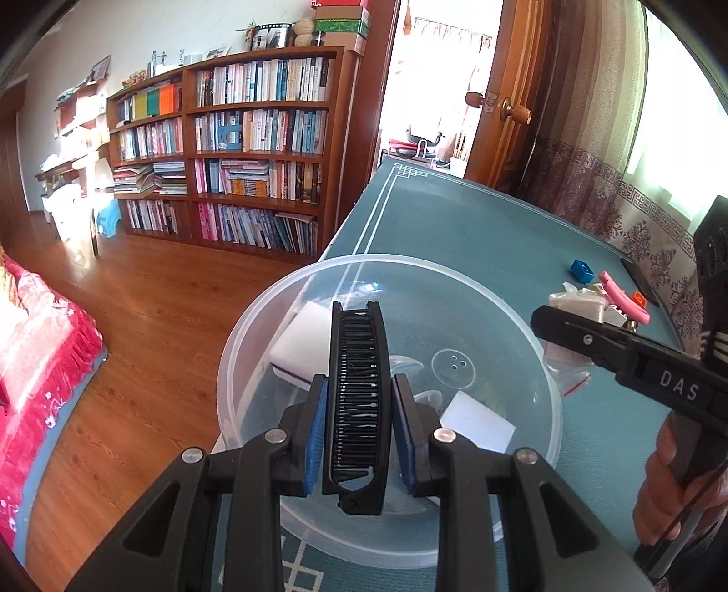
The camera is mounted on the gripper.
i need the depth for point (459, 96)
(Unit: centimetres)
239.4 cm
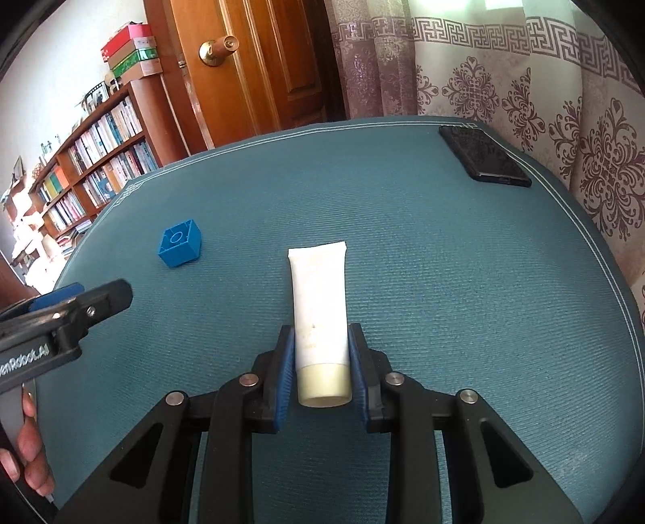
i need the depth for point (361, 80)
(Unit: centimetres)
41.3 cm
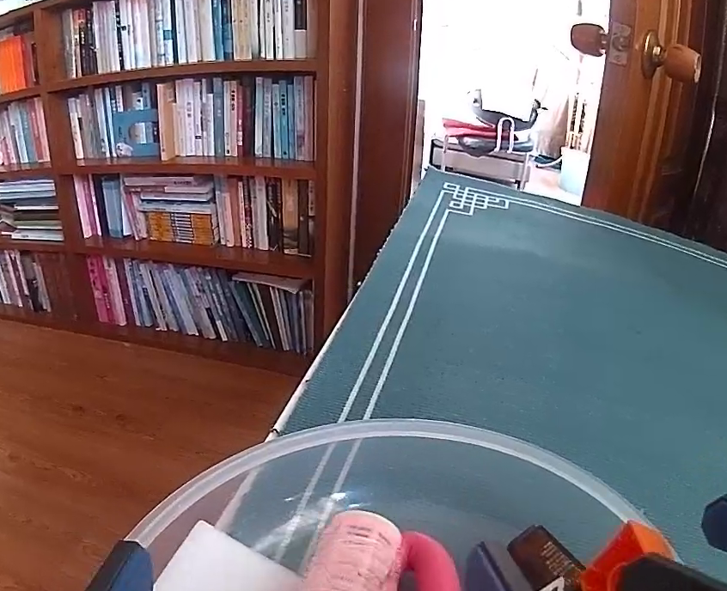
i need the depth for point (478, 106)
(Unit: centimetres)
280.0 cm
